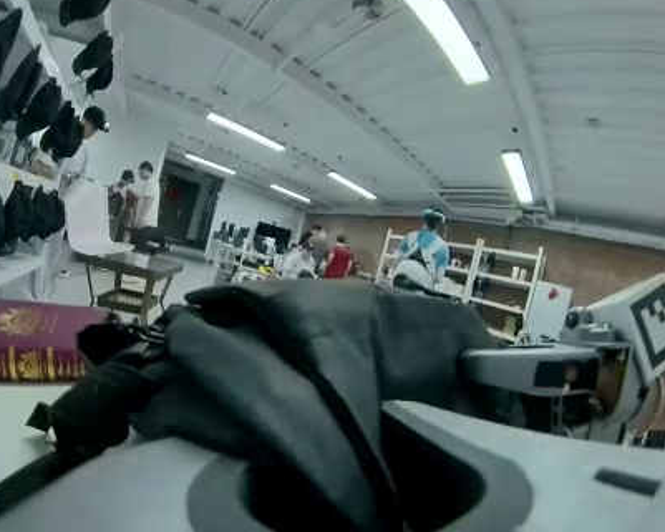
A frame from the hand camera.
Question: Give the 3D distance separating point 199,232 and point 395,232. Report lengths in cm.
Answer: 419.7

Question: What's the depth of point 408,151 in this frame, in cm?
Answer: 347.2

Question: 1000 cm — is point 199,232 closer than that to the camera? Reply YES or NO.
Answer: YES

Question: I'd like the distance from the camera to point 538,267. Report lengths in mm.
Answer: 2920

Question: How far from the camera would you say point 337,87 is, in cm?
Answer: 251.6

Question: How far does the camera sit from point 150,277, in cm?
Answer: 141.8

